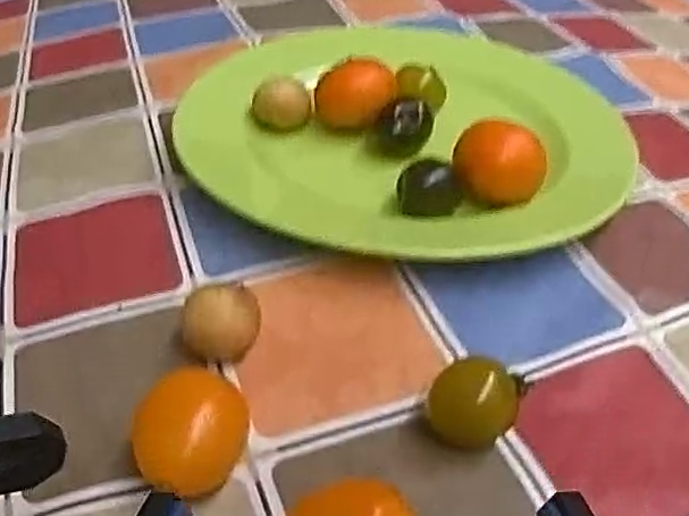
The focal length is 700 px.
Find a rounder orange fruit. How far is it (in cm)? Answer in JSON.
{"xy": [502, 166], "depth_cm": 27.2}
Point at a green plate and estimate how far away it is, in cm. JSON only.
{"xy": [319, 186], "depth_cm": 29.9}
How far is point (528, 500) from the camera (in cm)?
19.7
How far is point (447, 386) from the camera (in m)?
0.202
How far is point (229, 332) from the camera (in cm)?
21.7
